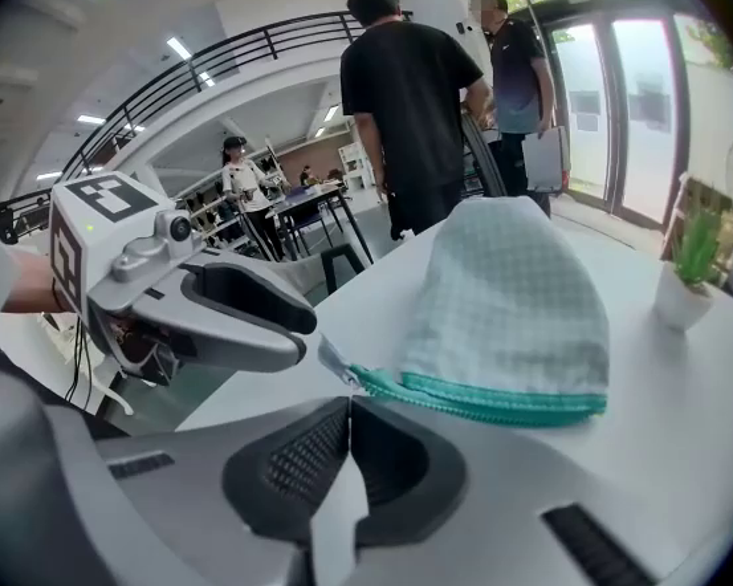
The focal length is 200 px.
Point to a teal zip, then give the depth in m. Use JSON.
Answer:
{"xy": [496, 401], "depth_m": 0.093}

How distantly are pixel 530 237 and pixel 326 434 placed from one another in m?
0.180

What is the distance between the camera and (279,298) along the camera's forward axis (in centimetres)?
13.4

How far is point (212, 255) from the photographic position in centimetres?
13.1

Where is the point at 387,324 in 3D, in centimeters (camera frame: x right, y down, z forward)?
(2.1, 3.0, 18.9)

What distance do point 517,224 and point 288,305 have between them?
0.185 meters

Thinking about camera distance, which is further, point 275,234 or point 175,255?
point 275,234

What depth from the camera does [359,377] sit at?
13.7 cm

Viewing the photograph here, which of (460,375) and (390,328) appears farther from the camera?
(390,328)

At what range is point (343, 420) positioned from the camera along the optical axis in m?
0.091

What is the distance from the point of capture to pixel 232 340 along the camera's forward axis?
0.290 ft

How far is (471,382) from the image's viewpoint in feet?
0.347

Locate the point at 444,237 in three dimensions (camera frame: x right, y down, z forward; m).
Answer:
(0.072, -0.051, 0.176)

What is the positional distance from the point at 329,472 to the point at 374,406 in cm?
4.2

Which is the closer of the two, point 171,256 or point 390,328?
point 171,256

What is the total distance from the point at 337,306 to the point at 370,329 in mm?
58

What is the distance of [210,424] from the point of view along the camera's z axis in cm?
13.5

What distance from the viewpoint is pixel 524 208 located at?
0.137 meters
